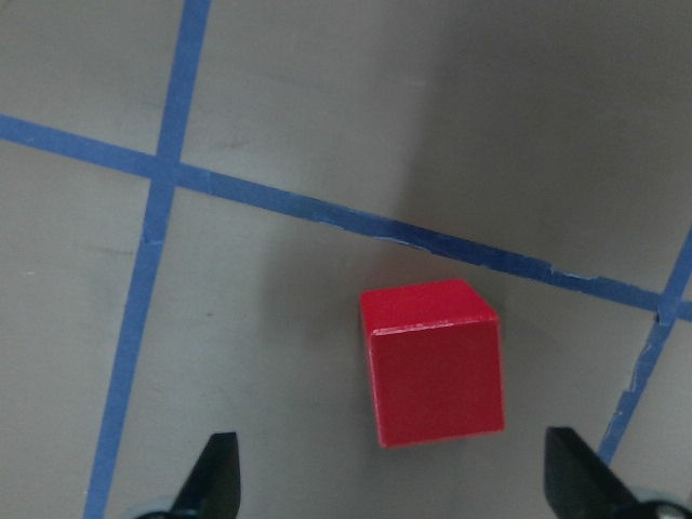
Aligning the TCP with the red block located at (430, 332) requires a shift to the right.
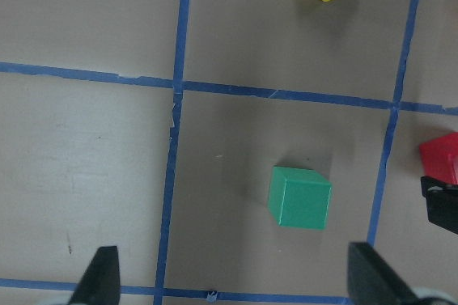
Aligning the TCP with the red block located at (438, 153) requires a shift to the right.
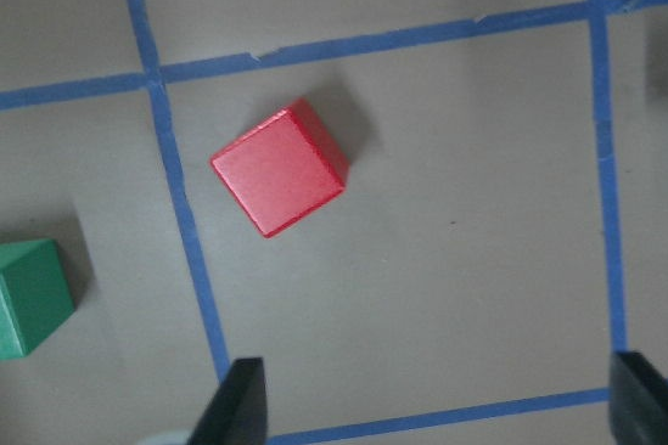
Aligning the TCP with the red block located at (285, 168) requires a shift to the left.
